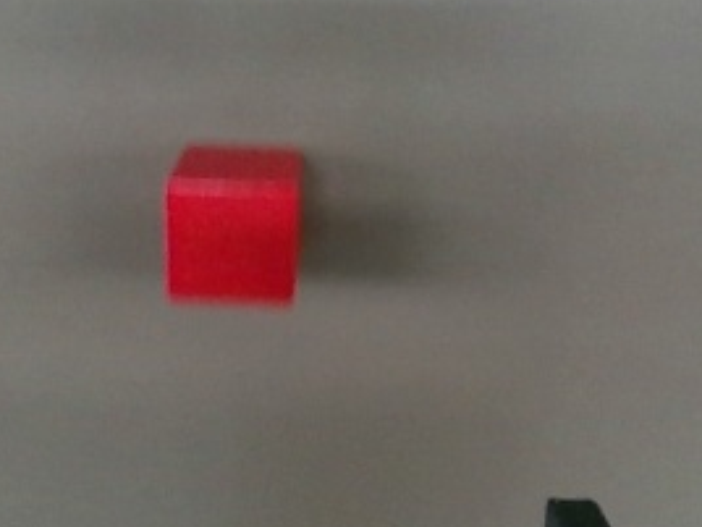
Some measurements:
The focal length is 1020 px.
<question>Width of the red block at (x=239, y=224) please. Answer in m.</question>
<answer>0.050 m.</answer>
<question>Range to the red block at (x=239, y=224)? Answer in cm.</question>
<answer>36.4 cm.</answer>
